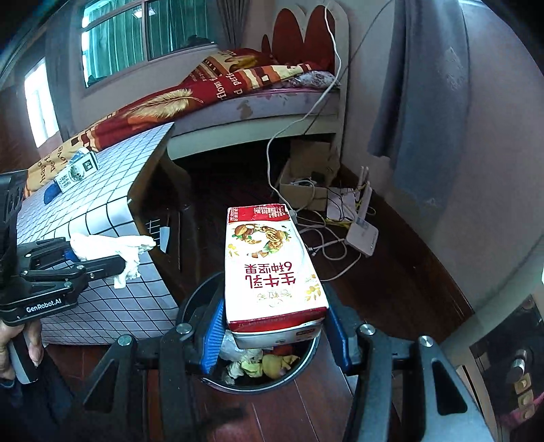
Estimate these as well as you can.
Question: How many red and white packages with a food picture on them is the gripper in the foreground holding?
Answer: The foreground gripper is holding one such package.

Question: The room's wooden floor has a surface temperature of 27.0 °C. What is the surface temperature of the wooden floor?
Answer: The wooden floor's surface temperature is 27.0 °C.

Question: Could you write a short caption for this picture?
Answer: A robot gripper holds up a red and white food package above a round container on a bedroom floor.

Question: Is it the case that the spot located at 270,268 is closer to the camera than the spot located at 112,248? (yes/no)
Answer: Yes.

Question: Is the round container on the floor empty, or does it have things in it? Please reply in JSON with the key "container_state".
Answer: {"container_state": "has things in it"}

